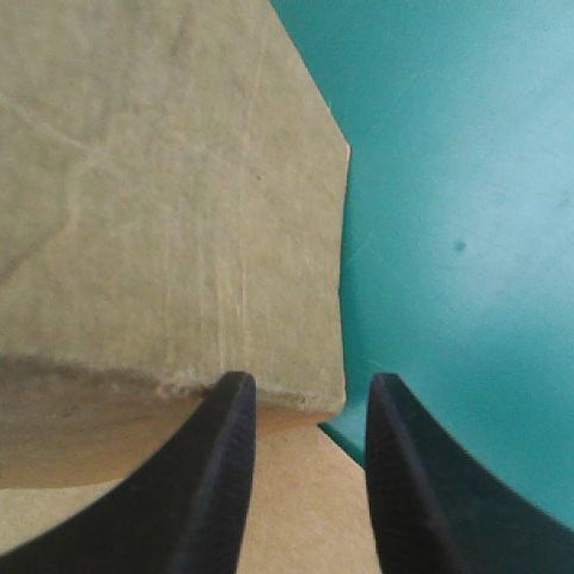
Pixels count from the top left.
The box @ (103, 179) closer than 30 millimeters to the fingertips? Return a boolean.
false
